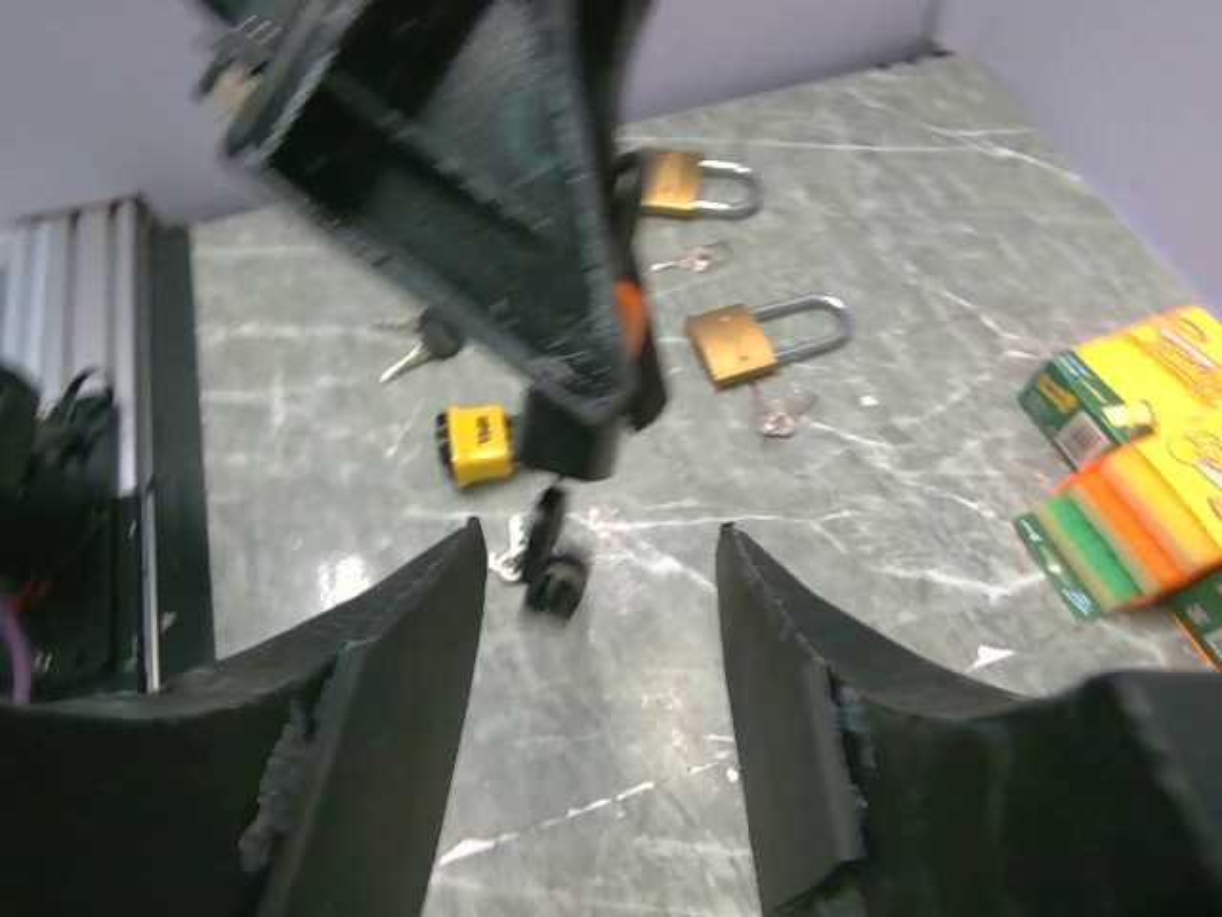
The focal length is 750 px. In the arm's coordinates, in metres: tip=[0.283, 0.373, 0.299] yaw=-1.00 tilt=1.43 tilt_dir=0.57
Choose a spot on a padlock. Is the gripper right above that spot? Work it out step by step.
Padlock: at (732, 342)
Where the gripper would land: (623, 777)
Offset right in the picture ≈ 0.073 m
Offset up in the picture ≈ 0.273 m
Picture right, in the arm's axes = (cos(yaw), sin(yaw)) = (cos(-1.00), sin(-1.00)) = (0.540, -0.841)
Picture up, in the arm's axes = (-sin(yaw), cos(yaw)) = (0.841, 0.540)
Move = offset right * picture right + offset up * picture up = 0.073 * (0.540, -0.841) + 0.273 * (0.841, 0.540) = (0.269, 0.086) m
New position = tip + move = (0.283, 0.373) + (0.269, 0.086) = (0.552, 0.459) m
Length of the move = sqrt(0.269^2 + 0.086^2) = 0.282 m
Lined up (within 0.02 m)? 0.282 >= 0.02, so no
